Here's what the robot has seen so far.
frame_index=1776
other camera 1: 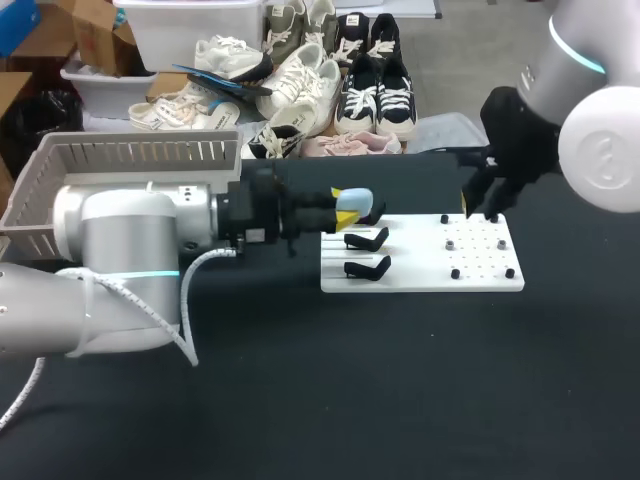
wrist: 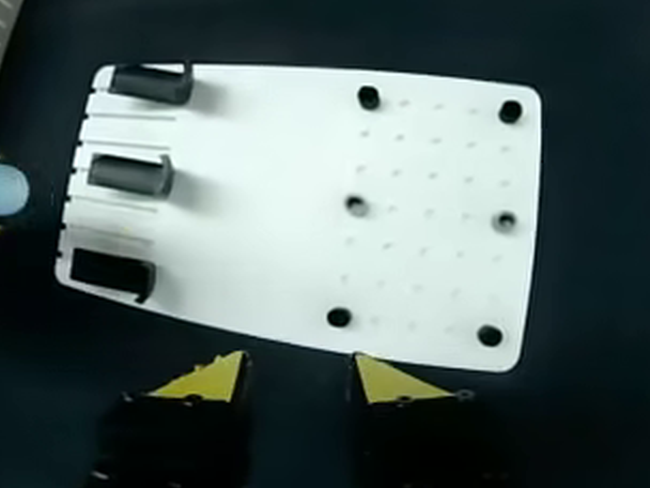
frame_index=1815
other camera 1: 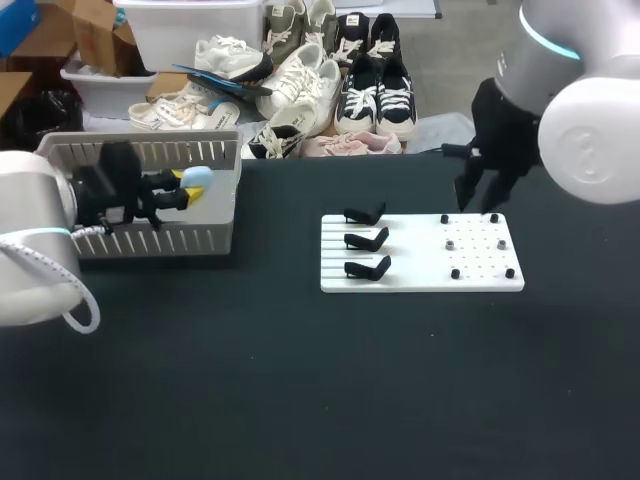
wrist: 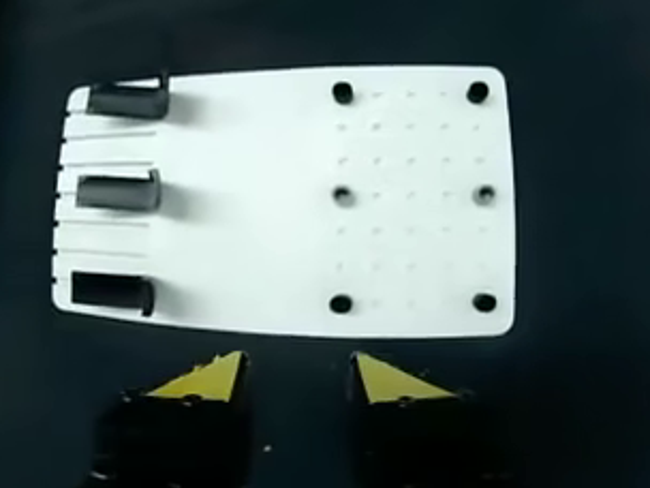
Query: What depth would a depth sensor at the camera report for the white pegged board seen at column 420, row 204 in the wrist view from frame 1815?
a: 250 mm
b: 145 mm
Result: a
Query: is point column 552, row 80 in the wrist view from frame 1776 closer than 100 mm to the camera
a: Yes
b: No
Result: b
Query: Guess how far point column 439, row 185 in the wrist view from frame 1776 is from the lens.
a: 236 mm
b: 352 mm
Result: a
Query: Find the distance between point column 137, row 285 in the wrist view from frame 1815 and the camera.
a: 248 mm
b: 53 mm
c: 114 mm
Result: a
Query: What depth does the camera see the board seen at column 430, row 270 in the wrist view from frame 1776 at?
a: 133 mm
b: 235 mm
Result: b
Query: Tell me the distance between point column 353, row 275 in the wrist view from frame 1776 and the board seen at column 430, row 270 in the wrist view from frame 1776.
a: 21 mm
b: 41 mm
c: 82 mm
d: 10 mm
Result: b
